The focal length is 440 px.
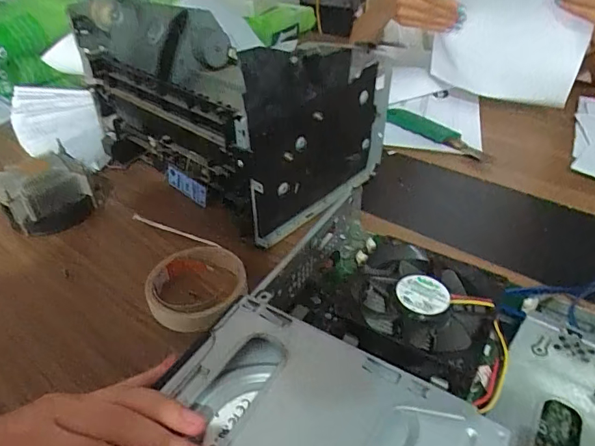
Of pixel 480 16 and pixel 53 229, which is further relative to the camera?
pixel 480 16

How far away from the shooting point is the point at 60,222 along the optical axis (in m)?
0.462

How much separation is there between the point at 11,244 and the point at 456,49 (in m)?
0.651

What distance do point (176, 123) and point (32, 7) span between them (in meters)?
0.376

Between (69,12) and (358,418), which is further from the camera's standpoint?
(69,12)

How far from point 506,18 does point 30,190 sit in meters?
0.643

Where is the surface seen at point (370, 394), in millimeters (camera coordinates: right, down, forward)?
(38, 90, 230)

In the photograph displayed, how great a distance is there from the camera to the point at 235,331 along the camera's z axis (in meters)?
0.263

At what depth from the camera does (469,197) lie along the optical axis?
524 mm

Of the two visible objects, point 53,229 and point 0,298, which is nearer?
point 0,298

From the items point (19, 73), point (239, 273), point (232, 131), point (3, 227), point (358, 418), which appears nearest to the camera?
point (358, 418)

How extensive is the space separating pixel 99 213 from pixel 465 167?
46.5cm

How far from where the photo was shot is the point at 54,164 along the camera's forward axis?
0.483m

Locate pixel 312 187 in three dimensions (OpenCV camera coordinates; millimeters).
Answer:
(16, -38, 471)

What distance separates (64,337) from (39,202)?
16.5cm

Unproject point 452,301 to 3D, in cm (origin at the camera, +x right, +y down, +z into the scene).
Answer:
(10.1, 5.2, 29.0)

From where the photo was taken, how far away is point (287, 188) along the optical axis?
44.2 centimetres

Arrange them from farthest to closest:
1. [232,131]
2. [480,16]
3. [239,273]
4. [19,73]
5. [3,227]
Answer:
[19,73] > [480,16] > [3,227] > [239,273] > [232,131]

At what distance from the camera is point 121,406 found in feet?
0.702

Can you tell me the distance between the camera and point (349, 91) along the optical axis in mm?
452

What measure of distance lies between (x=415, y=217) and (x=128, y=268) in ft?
1.054

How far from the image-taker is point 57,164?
1.589ft

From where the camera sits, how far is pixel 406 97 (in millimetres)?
724
